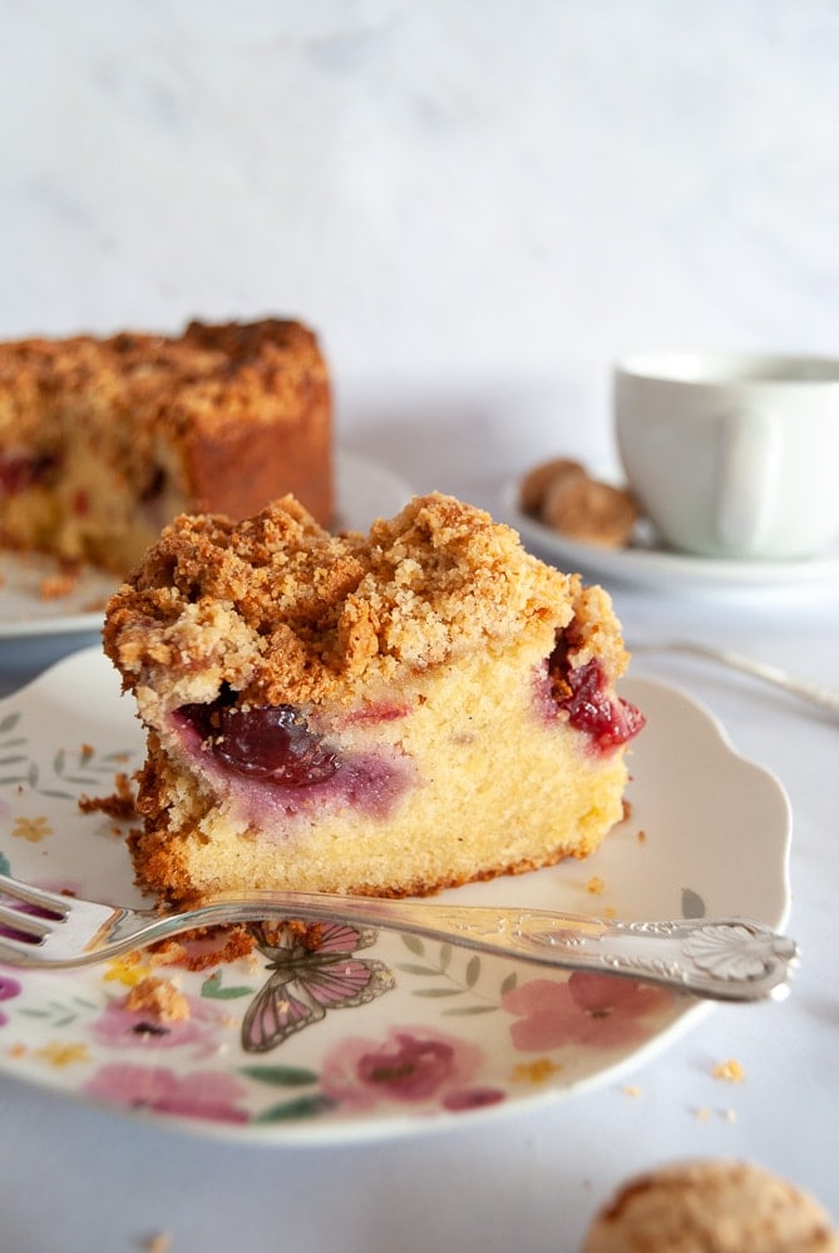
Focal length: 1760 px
If you measured the dark red fruit in cake near x=263, y=742 with a tape, what would you get along its longest side? Give it in m. Number only.
0.029
Figure out the length of the ornate fork handle near x=569, y=939. Give it in m. Number only.
0.098
The slice of cake near x=364, y=706: how wide? Give it in m. Number only.
0.091
Camera distance of the dark red fruit in cake near x=263, y=742? Give it in m. Number only.
0.300
